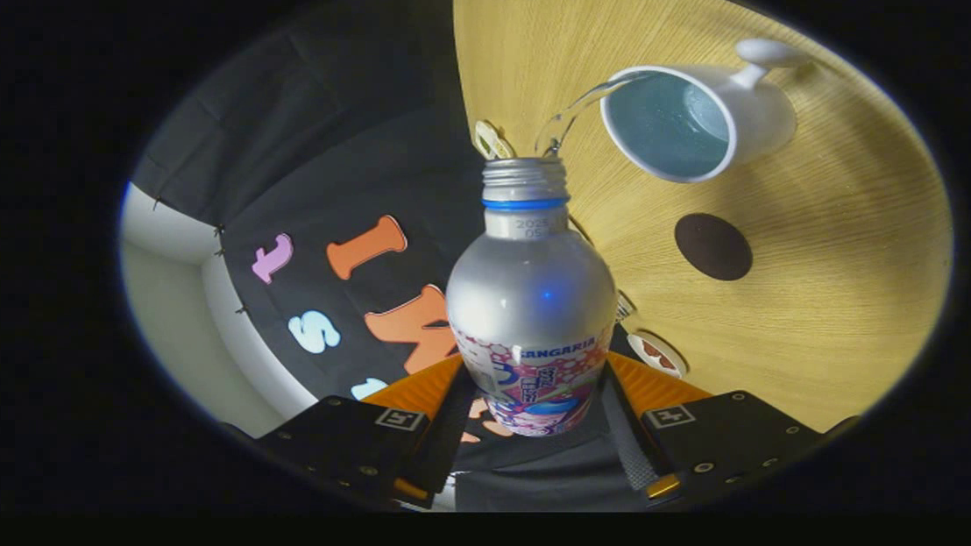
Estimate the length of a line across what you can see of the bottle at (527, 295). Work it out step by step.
Actual span ≈ 5.8 cm
Opposite edges: (451, 325), (607, 266)
Span in pixels = sqrt((607 - 451)^2 + (325 - 266)^2) = 167 px
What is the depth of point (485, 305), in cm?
8.4
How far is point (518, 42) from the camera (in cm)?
22.4
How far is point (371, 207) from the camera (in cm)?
63.8
